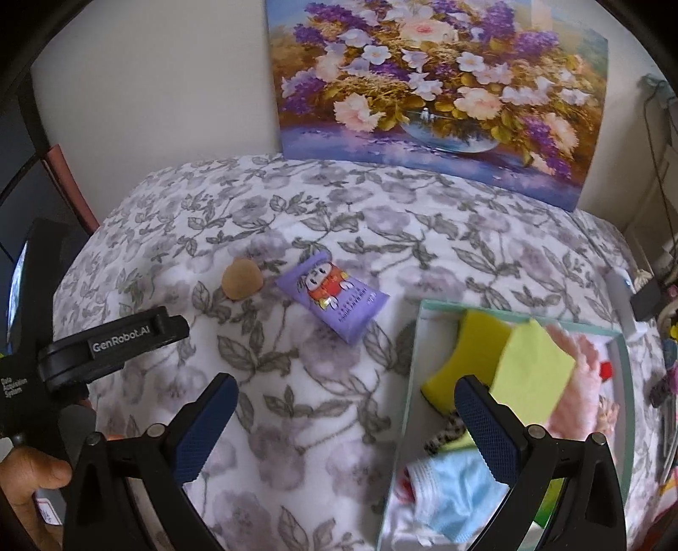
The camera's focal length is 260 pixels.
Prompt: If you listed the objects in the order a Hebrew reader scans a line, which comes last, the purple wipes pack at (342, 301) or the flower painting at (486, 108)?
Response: The purple wipes pack

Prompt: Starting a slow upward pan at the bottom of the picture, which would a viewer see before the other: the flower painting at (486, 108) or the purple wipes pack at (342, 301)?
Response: The purple wipes pack

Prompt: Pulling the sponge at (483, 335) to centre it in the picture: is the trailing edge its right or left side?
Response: Right

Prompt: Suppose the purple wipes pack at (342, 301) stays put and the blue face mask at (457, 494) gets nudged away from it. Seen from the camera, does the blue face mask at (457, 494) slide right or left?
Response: Right

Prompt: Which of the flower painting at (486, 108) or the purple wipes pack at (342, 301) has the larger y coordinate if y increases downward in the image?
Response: The purple wipes pack

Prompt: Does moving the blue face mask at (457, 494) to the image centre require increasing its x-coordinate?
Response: No

